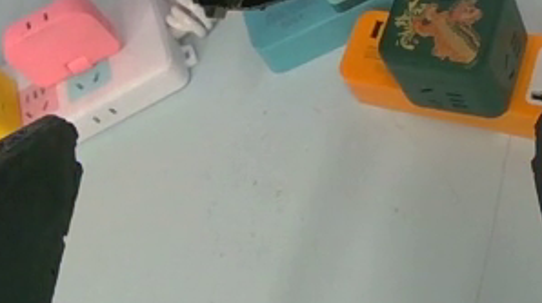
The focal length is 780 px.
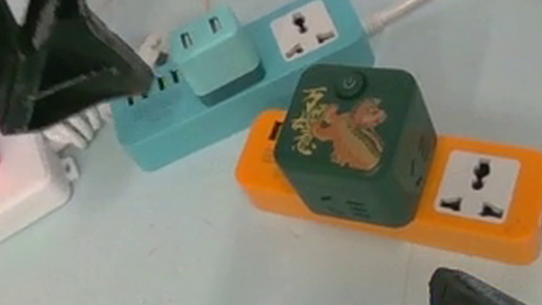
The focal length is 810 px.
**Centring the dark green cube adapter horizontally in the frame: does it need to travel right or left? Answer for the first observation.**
Left.

